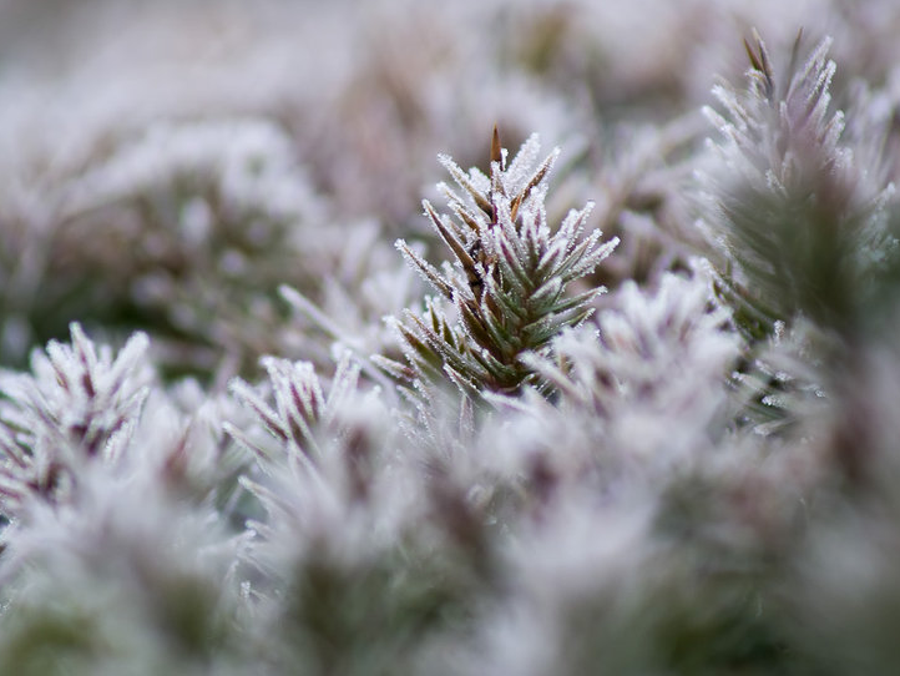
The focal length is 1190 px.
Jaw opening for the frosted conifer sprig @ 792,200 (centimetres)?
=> 2.3 cm
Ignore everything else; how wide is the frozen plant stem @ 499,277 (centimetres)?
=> 2.6 cm
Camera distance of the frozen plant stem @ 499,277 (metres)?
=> 0.151 m
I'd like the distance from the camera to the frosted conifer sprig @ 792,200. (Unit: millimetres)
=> 143 mm
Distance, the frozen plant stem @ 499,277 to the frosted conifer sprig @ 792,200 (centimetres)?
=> 3.6 cm
